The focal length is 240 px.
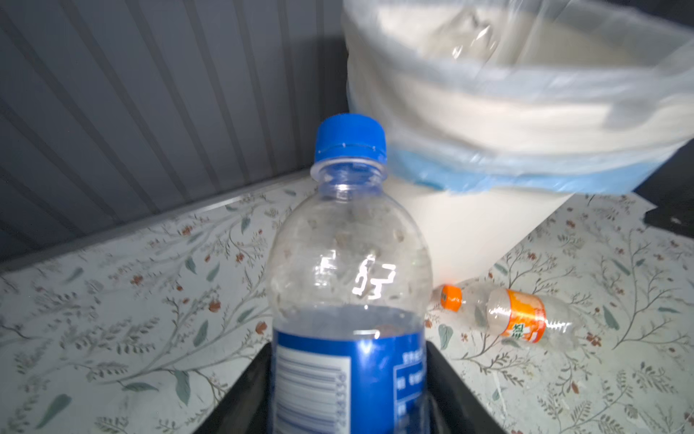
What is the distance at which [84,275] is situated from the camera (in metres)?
0.354

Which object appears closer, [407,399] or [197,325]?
[407,399]

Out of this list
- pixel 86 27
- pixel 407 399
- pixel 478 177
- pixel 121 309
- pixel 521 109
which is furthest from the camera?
pixel 121 309

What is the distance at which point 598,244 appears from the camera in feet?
1.419

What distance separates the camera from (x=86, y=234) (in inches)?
16.45

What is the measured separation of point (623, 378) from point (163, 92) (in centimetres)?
70.1

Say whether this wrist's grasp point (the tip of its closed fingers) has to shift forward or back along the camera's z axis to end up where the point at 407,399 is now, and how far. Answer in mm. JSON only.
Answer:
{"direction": "back", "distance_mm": 26}

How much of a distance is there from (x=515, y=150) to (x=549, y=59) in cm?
23.4

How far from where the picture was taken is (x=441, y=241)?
0.777 ft

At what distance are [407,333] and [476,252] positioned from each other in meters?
0.238

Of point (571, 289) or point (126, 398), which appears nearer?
point (126, 398)

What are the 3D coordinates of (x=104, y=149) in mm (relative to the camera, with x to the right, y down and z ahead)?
(-349, -91, 349)

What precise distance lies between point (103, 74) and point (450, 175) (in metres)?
0.416

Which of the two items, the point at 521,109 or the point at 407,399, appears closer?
the point at 407,399

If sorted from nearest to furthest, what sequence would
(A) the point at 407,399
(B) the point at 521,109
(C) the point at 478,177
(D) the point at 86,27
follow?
(A) the point at 407,399 < (B) the point at 521,109 < (C) the point at 478,177 < (D) the point at 86,27

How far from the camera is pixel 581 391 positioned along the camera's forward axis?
0.298 meters

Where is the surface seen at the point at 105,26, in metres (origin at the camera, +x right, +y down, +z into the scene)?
(-0.273, -0.200, 0.274)

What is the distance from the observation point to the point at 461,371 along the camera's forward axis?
30.4 cm

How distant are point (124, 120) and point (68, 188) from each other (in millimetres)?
138

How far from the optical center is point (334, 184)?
0.089 m

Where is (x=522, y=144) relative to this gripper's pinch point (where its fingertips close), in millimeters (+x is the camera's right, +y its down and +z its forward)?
(92, -86, 32)

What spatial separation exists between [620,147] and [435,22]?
0.787 ft

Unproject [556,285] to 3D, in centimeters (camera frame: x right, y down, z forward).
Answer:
(32.8, 10.0, 38.2)

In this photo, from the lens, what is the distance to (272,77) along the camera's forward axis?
0.389 m

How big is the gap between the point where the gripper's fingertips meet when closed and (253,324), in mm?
276

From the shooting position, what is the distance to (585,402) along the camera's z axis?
0.291 meters

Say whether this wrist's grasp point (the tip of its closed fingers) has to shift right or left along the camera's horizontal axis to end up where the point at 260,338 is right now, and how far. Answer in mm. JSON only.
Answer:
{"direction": "left", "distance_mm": 113}
